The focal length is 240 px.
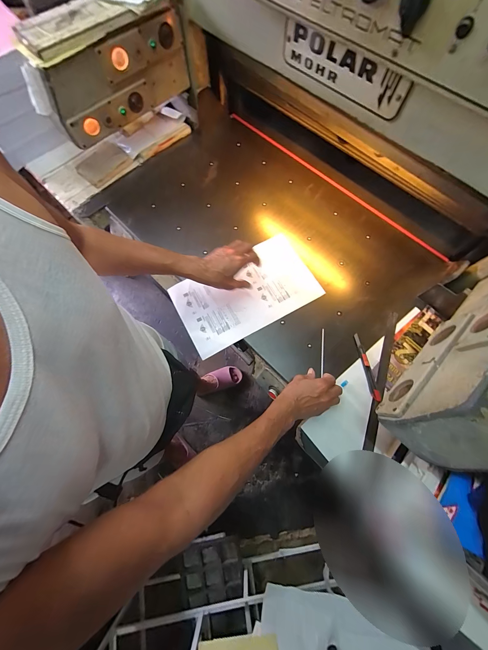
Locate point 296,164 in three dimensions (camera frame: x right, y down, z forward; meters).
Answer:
(0.172, -0.528, 0.791)

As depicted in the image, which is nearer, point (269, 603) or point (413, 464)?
point (413, 464)

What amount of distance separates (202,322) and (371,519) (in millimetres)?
1224

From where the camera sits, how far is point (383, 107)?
435mm

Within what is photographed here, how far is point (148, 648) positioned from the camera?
3.345ft

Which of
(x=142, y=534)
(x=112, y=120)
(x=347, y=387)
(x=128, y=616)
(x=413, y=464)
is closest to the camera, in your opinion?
(x=142, y=534)

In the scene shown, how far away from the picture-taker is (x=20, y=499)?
5.95 inches

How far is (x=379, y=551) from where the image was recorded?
103.4 centimetres

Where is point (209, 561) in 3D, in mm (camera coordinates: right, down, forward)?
(-153, 1052, 1069)

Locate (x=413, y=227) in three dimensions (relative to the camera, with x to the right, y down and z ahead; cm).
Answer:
(48.7, -28.0, 69.3)

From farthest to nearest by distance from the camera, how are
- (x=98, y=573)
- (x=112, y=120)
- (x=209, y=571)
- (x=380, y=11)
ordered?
(x=209, y=571)
(x=112, y=120)
(x=380, y=11)
(x=98, y=573)

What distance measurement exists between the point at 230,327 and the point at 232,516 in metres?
1.14

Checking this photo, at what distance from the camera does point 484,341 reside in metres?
0.33

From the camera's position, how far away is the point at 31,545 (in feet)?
0.52

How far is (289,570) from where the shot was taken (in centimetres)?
111.0

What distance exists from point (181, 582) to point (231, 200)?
161.5cm

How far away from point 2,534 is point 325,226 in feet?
2.69

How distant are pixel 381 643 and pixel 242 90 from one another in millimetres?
1653

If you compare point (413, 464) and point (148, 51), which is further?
point (148, 51)

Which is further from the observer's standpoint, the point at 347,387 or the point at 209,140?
the point at 209,140

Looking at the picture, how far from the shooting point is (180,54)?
0.67 metres

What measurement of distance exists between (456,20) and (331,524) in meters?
1.60

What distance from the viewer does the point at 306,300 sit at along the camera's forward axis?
0.62 meters
